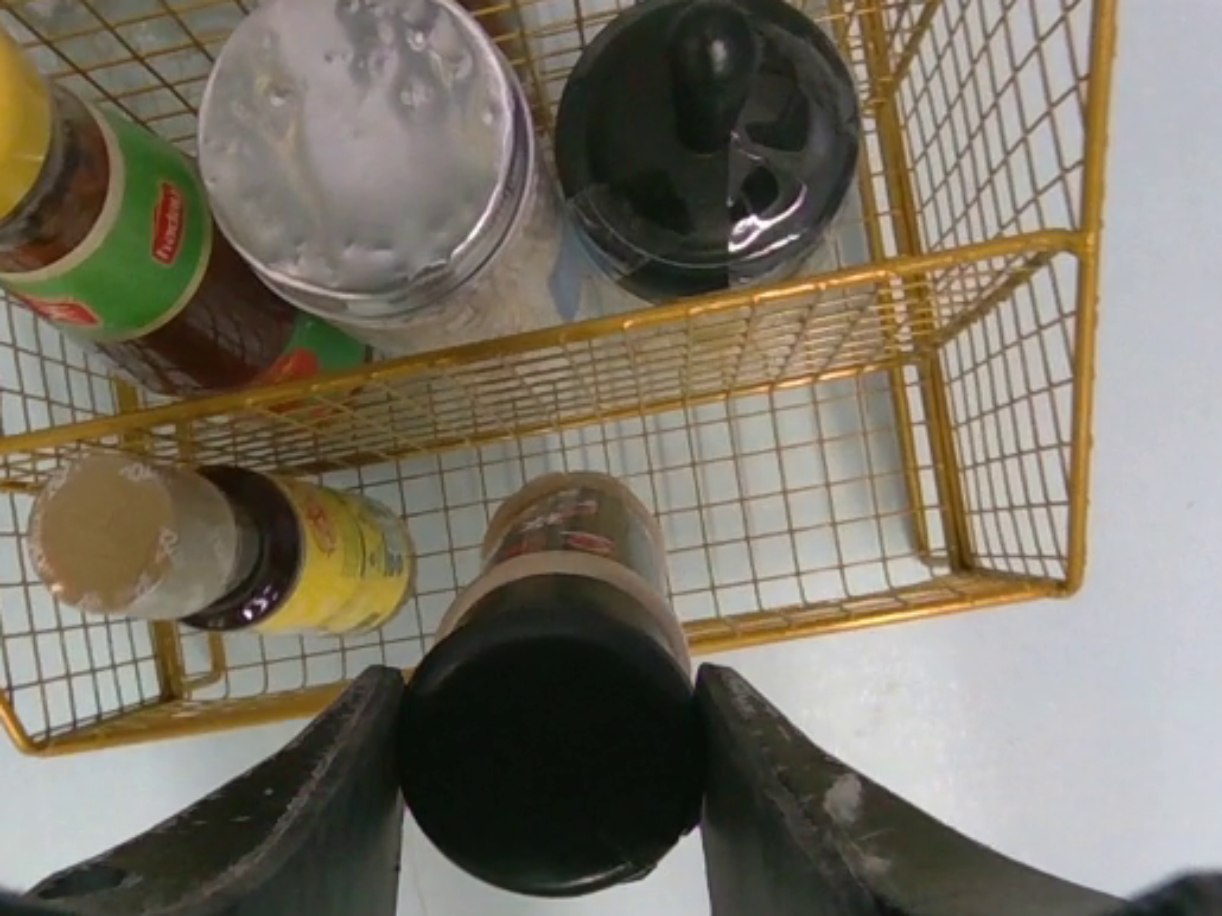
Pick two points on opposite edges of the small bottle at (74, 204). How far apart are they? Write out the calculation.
True span ≈ 3.6 cm
Edges: (13, 293), (132, 121)
Span in pixels = √((132 − 13)² + (293 − 121)²) = 209 px
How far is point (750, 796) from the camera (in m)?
0.106
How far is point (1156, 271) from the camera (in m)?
0.340
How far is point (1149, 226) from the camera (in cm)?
33.9
